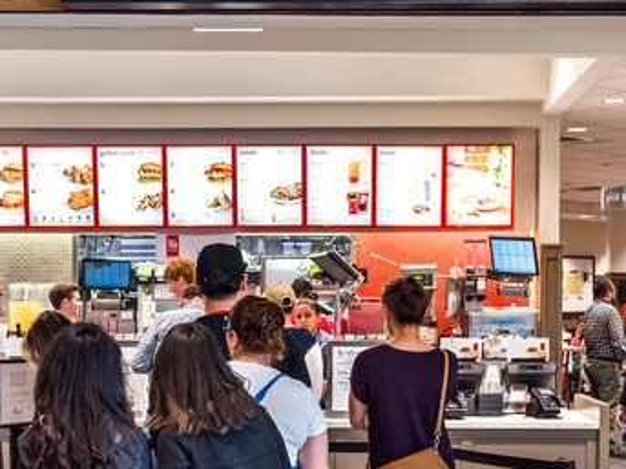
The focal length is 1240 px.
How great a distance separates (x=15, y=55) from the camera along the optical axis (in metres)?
9.17

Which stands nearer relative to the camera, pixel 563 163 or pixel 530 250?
pixel 530 250

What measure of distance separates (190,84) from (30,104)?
1358mm

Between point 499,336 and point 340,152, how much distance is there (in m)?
2.89

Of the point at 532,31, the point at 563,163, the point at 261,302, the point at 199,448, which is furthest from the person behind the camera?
the point at 563,163

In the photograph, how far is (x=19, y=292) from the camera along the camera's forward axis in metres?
9.66

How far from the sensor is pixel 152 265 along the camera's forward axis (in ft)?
31.3

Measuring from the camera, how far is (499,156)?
31.8 ft

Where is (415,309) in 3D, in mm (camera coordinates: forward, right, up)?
(4812, 392, -286)

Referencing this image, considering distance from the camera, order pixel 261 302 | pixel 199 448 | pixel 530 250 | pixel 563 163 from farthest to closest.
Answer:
pixel 563 163 > pixel 530 250 > pixel 261 302 > pixel 199 448

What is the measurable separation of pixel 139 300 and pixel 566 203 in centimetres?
1484

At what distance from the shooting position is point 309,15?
4826 mm

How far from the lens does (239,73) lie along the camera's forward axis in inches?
362

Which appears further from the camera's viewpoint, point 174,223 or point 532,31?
point 174,223

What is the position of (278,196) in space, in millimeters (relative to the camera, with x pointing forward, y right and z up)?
(9682, -271, 300)

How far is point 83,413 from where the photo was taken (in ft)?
10.8

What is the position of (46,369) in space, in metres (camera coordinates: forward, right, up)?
(3.39, -0.72, -0.37)

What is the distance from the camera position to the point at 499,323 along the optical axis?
295 inches

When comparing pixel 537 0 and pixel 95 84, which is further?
pixel 95 84

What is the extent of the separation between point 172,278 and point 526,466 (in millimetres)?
3068

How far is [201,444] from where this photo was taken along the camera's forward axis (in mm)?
3223

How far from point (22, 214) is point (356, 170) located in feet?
8.67

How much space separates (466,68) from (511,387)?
2871 mm
